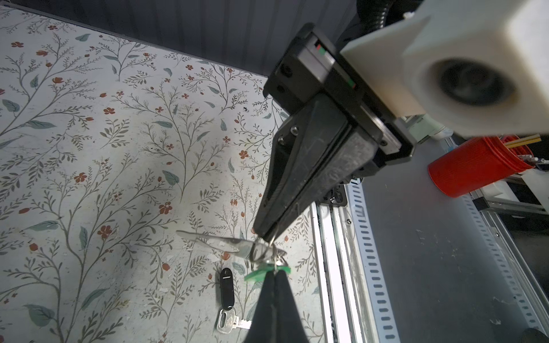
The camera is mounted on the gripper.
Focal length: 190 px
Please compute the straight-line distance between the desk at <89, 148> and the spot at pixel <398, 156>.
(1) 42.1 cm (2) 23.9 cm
1
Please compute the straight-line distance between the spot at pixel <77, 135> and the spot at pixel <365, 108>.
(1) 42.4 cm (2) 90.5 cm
1
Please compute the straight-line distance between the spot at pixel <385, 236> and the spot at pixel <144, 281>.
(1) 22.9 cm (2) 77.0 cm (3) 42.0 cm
3
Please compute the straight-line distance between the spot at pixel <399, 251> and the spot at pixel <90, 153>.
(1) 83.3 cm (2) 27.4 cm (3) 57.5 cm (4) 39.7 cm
3
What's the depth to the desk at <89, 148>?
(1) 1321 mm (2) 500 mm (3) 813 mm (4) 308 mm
4
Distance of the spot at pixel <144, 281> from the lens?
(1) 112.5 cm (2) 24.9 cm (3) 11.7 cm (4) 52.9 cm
2
